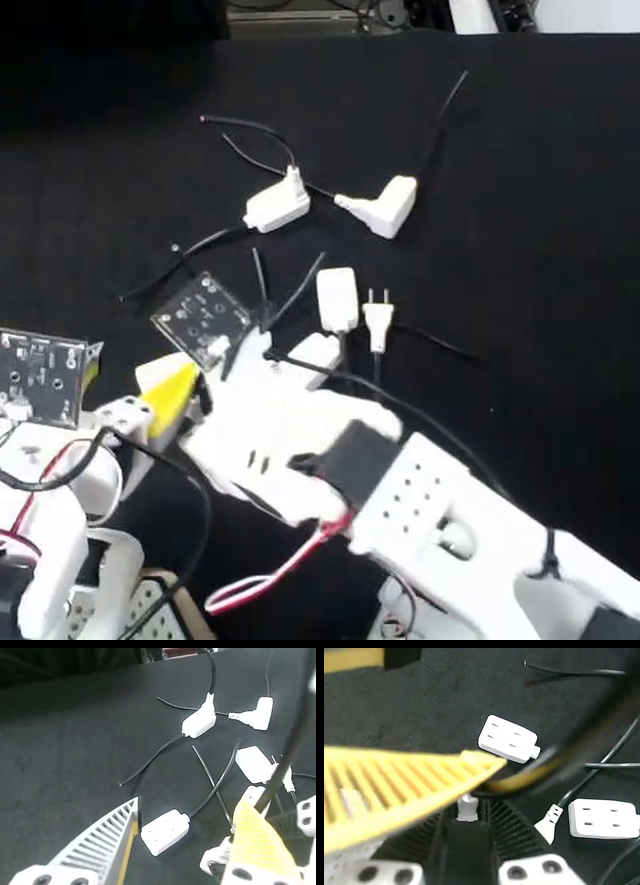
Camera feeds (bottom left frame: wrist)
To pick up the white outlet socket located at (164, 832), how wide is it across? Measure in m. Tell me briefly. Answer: Width-wise, the white outlet socket located at (164, 832) comes in at 0.032 meters.
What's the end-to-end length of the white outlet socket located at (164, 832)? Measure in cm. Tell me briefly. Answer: The physical length of the white outlet socket located at (164, 832) comes to roughly 5.7 centimeters.
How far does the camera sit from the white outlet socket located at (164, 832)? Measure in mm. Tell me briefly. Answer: Looking through the camera, the white outlet socket located at (164, 832) is about 232 millimeters away.
